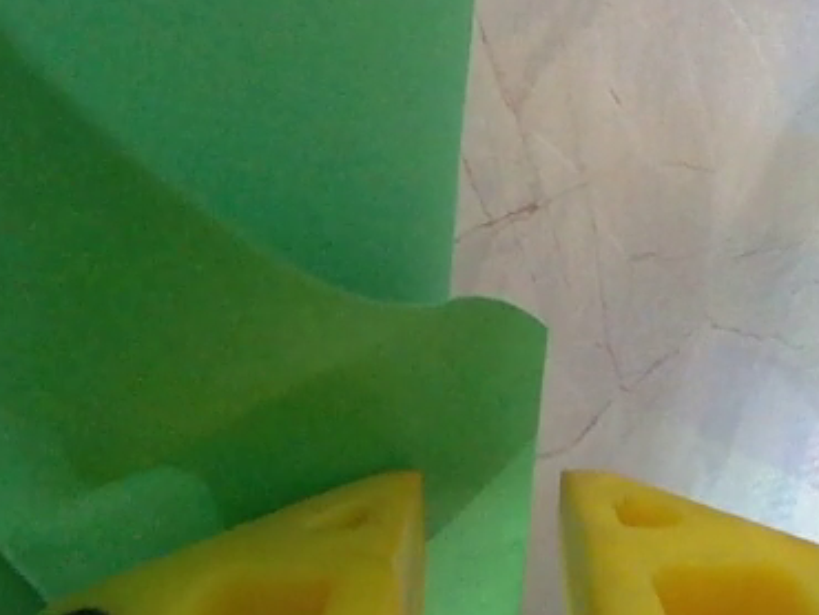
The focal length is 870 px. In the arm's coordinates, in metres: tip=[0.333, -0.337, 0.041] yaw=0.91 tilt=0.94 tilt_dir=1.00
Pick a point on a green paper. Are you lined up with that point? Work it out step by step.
Green paper: at (120, 98)
Spot straight below the gripper: (395, 468)
Gap right in the picture ≈ -0.023 m
Gap up in the picture ≈ 0.049 m
Picture right, in the arm's axes = (cos(yaw), sin(yaw)) = (cos(0.91), sin(0.91)) = (0.614, 0.790)
Picture up, in the arm's axes = (-sin(yaw), cos(yaw)) = (-0.790, 0.614)
Move = gap right × picture right + gap up × picture up = -0.023 × (0.614, 0.790) + 0.049 × (-0.790, 0.614) = (-0.053, 0.012) m
Target = tip + move = (0.333, -0.337) + (-0.053, 0.012) = (0.280, -0.325) m
Distance to move = √((-0.053)² + 0.012²) = 0.054 m
Lined up (within 0.02 m)? 0.054 ≥ 0.02, so no
